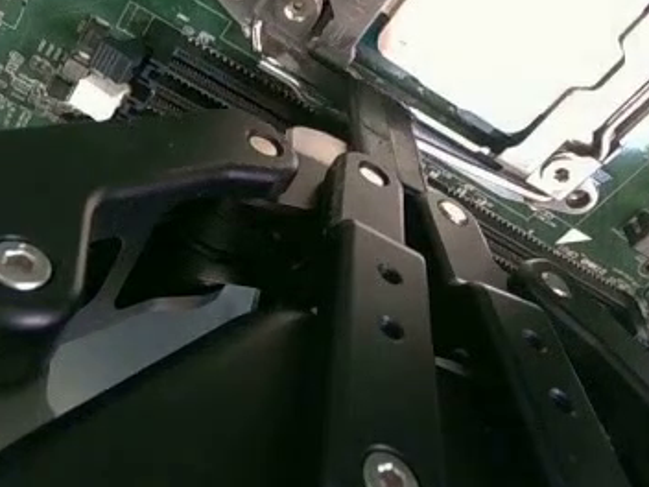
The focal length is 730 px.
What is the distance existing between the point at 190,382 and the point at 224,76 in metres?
0.093

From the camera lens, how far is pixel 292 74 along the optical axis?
156 millimetres

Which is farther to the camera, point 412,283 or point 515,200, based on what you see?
point 515,200

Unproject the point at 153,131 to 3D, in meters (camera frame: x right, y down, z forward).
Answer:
(-0.024, -0.016, 0.100)

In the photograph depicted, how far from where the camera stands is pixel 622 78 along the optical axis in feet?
0.485

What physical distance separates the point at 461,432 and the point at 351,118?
0.073 meters

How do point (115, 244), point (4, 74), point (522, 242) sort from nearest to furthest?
point (115, 244) → point (4, 74) → point (522, 242)

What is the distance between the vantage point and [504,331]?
0.094m

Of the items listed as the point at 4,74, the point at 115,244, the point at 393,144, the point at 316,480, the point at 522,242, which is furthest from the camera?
the point at 522,242

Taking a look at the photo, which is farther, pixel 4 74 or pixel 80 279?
pixel 4 74

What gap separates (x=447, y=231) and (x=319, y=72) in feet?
0.175

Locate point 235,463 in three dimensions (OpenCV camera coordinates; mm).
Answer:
(-8, 20, 69)

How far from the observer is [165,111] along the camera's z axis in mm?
157

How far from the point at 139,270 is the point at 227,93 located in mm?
59

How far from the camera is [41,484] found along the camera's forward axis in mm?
59

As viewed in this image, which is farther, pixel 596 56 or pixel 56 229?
pixel 596 56

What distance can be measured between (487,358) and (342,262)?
0.022 m

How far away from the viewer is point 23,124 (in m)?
0.167

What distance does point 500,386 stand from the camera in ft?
0.288

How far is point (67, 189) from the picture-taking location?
0.083 m

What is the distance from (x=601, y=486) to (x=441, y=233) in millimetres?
49

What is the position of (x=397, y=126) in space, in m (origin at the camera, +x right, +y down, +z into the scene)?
(0.015, -0.023, 0.145)

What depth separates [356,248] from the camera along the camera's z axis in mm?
95
